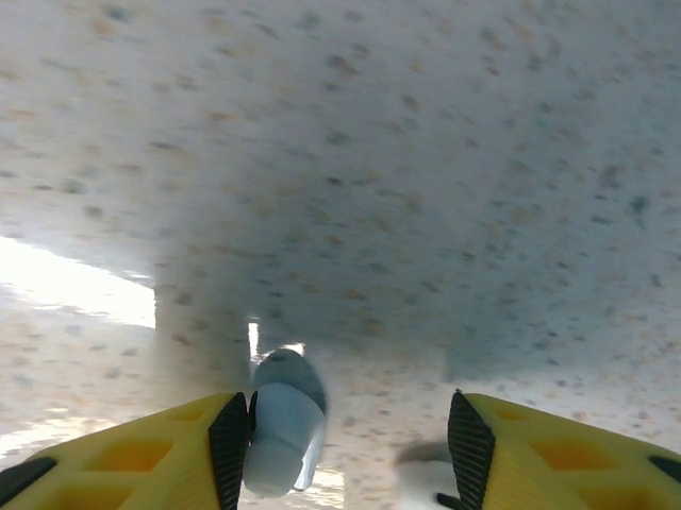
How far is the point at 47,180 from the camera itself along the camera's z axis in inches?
3.03

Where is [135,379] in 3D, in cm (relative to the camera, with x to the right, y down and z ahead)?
(-4.7, 2.7, 9.4)

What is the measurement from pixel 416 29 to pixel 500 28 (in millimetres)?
16

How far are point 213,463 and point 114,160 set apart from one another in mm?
58

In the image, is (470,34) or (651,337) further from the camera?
(651,337)

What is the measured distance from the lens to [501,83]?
0.257 feet

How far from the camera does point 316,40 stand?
7.3 cm

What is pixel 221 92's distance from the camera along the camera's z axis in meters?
0.075

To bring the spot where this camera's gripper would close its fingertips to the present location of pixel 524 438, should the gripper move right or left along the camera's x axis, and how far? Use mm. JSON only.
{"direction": "right", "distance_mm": 28}

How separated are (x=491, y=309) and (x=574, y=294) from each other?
20mm

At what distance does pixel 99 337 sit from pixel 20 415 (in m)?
0.029

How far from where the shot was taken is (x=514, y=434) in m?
0.069

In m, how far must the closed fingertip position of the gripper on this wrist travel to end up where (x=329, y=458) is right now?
0.023

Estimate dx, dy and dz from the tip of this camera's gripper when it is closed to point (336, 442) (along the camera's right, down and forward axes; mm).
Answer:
(-3, 12, 13)

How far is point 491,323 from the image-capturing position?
9.8 cm

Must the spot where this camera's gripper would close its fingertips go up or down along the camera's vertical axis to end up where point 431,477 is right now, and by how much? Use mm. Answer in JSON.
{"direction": "down", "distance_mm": 21}

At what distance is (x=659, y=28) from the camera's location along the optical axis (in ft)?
0.254

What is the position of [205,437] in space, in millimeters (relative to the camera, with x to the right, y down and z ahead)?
(-23, 30, 70)

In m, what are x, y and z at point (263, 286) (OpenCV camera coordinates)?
(-0.017, 0.006, 0.089)

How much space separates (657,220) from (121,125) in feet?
0.370

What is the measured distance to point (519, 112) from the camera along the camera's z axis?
0.265 ft

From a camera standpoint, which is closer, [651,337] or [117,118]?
[117,118]

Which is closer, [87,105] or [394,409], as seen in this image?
[87,105]

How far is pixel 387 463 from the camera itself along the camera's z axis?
11.0 cm

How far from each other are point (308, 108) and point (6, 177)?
0.057 metres
